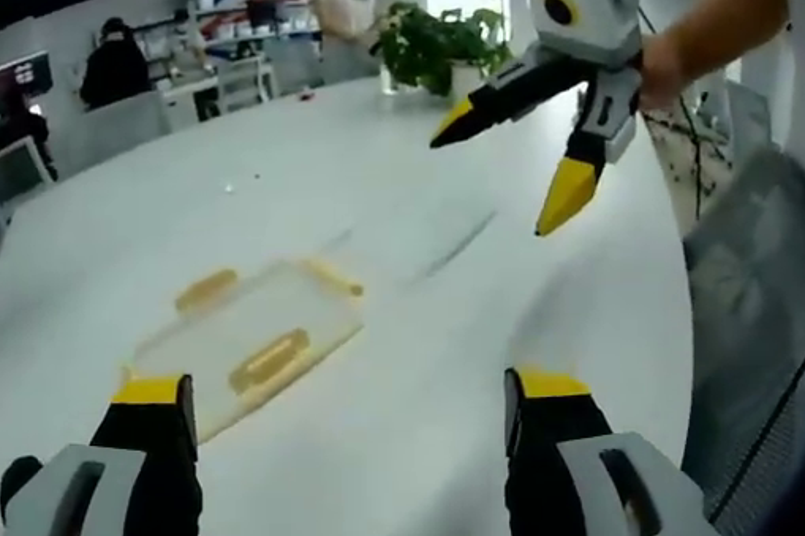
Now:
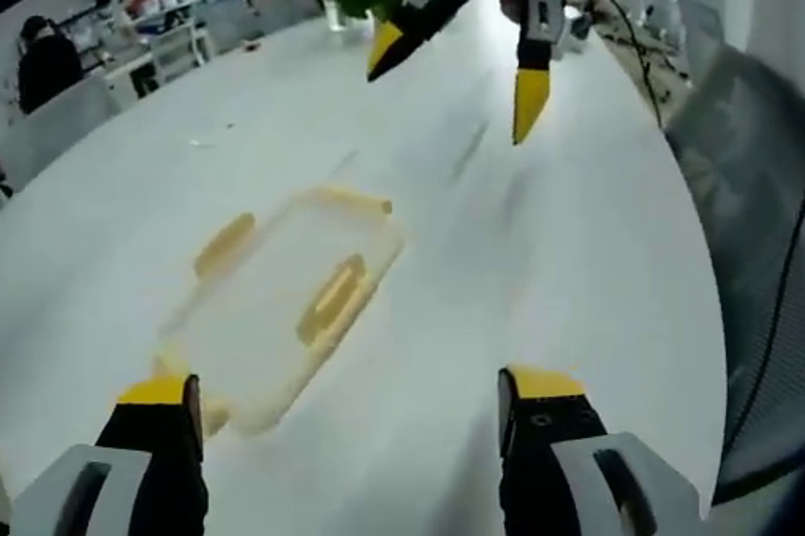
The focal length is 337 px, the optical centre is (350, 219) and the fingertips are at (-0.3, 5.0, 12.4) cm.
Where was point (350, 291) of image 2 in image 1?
[287, 359]
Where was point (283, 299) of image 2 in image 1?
[235, 348]
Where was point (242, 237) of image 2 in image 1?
[223, 288]
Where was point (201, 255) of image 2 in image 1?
[183, 295]
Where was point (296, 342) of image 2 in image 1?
[228, 389]
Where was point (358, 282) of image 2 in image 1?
[298, 353]
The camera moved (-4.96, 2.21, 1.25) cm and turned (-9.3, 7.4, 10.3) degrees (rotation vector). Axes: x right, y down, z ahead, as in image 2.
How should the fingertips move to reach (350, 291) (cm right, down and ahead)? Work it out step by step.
In image 1: (287, 359)
Lens distortion: small
Without the rotation = (287, 359) rotated by (9.3, -7.4, -10.3) degrees = (266, 314)
Parallax in x = 266 − 350 = -84 px
Pixels from centre = 266 − 350 = -84 px
Depth = (focal length × move right − pixels from centre × move ahead) ÷ parallax = (337 × (-4.96) − (-84) × 1.25) ÷ (-84) = (-1671.52 − (-105)) ÷ (-84) = -1566.52 ÷ (-84) = 18.6 cm
Right of the camera = (x − centre x) × depth ÷ focal length = (350 − 350) × 18.6 ÷ 337 = 0.0 cm
Down from the camera = (y − centre y) × depth ÷ focal length = (291 − 219) × 18.6 ÷ 337 = 4.0 cm
Offset = (right, down, depth) − fingertips = (0.0, 4.0, 18.6) − (-0.3, 5.0, 12.4) = (0.3, -1.0, 6.2) cm
Between the fingers? no
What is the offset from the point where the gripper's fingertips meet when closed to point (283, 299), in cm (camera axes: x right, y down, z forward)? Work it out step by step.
In image 1: (235, 348)
Lens distortion: too large to triangulate
Depth ≈ 21.1 cm
Right of the camera ≈ -4.3 cm
Down from the camera ≈ 5.2 cm
Offset = (right, down, depth) − fingertips = (-4.3, 5.2, 21.1) − (-0.3, 5.0, 12.4) = (-4.0, 0.2, 8.7) cm
Between the fingers? no
